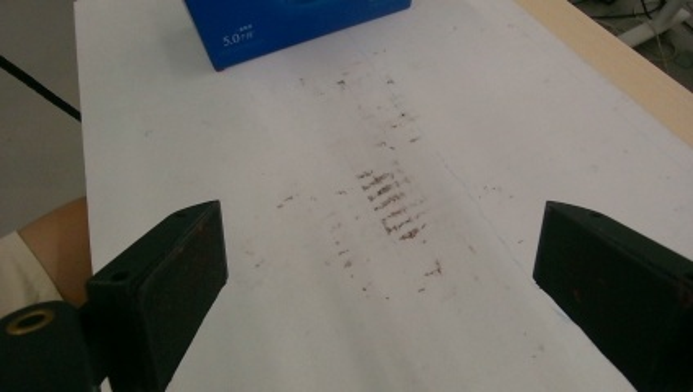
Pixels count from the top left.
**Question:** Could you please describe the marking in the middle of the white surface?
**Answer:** Dark brown, roughly parallel streaks

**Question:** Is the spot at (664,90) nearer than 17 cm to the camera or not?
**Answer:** no

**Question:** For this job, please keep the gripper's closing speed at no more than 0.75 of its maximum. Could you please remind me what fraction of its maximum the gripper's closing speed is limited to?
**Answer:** The closing speed is limited to 0.75 of its maximum.

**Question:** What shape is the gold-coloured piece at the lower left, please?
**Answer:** A round ring

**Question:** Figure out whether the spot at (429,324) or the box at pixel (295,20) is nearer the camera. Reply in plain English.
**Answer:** Depth-wise, of the box at pixel (295,20) and the spot at (429,324), the nearer is the spot at (429,324).

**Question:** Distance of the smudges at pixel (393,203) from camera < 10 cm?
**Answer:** no

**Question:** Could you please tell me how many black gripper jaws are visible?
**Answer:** There are two black gripper jaws.

